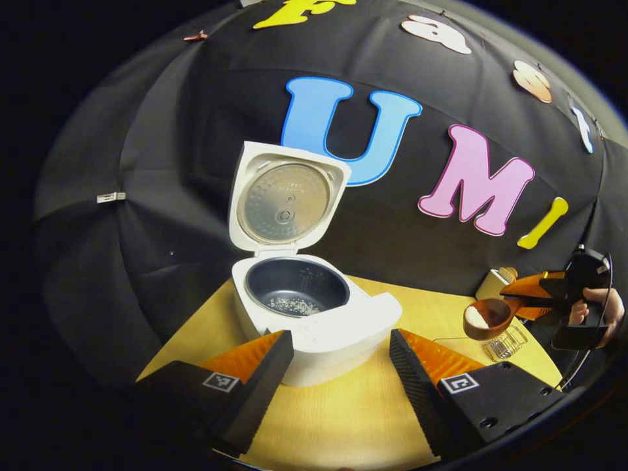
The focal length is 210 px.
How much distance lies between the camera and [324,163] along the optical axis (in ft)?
1.296

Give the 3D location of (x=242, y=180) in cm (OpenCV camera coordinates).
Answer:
(-13.0, -10.9, 34.7)

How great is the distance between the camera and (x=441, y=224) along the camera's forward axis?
0.529 m

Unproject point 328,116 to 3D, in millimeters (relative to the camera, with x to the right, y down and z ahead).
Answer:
(23, -324, 429)

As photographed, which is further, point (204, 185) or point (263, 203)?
point (204, 185)

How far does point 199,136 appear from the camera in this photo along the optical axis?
49.1 cm

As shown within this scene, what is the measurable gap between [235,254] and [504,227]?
96.0cm

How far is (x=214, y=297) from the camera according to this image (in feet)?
1.603

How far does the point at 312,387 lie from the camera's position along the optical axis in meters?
0.288

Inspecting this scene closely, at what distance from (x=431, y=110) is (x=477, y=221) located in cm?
39.6

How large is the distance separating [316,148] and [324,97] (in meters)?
0.153

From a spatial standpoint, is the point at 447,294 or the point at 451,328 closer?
the point at 451,328

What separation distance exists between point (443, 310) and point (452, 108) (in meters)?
0.728

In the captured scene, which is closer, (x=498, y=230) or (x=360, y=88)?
(x=360, y=88)

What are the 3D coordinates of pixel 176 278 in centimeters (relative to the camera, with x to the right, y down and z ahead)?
(-50.2, 16.7, 62.6)

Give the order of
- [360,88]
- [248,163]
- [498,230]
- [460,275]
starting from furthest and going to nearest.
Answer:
[460,275] → [498,230] → [360,88] → [248,163]

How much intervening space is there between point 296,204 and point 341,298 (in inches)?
9.55

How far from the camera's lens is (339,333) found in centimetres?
23.9

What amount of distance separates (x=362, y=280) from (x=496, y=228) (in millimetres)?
519

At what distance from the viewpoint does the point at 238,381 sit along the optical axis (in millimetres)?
69

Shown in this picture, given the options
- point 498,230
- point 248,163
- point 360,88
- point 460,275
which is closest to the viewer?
point 248,163

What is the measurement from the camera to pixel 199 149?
512mm

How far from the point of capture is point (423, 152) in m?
0.434
